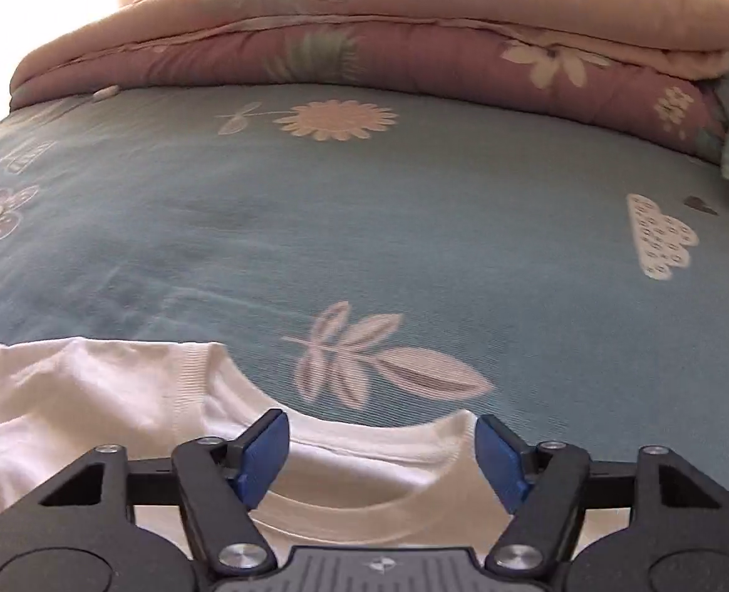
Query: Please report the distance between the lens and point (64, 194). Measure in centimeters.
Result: 47
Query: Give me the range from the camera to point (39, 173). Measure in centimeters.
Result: 53
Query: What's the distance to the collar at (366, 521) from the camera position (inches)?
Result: 7
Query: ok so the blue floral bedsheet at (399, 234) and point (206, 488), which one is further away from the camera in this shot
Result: blue floral bedsheet at (399, 234)
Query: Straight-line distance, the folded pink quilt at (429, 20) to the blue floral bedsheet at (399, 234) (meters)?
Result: 0.43
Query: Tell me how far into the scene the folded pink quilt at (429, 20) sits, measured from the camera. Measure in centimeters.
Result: 59
